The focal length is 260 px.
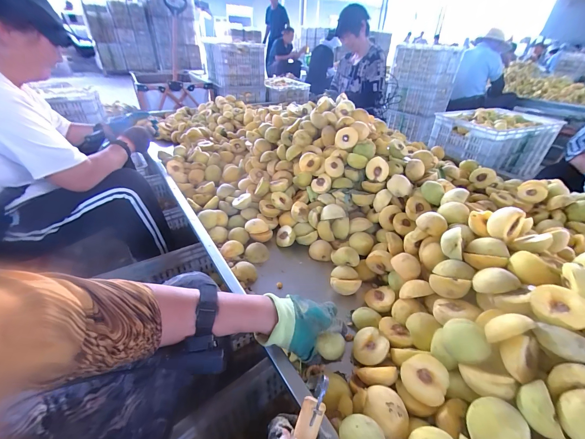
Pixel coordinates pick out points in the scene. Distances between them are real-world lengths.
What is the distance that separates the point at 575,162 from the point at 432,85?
1.721m

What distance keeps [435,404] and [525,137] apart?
1.412 m

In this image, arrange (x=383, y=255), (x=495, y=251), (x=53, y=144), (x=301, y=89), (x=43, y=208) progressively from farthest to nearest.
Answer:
(x=301, y=89) → (x=43, y=208) → (x=53, y=144) → (x=383, y=255) → (x=495, y=251)

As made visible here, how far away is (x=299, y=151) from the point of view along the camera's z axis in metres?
0.786

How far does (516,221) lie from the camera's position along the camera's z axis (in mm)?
485

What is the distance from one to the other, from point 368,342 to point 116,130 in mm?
1123

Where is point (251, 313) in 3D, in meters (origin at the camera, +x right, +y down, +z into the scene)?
(-0.057, 0.132, 0.371)

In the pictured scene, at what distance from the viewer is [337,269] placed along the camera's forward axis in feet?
1.963

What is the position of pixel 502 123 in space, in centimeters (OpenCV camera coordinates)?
(100.7, -46.2, 126.9)

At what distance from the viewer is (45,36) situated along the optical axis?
71.6 centimetres

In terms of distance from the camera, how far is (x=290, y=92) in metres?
2.036

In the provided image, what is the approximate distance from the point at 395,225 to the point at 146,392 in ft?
1.842

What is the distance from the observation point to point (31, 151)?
67.7 centimetres

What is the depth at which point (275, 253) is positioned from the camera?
696mm

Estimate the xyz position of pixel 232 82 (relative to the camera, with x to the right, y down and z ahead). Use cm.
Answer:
(-44.7, -101.6, 196.5)

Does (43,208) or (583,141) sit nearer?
(43,208)

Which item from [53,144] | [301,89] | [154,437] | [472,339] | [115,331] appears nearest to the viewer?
[115,331]

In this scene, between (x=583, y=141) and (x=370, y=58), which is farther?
(x=370, y=58)

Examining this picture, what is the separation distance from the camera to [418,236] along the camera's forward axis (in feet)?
1.820

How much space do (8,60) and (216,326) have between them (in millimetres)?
970

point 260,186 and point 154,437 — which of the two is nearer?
point 154,437

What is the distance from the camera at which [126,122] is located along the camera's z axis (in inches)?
39.32

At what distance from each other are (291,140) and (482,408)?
73.3cm
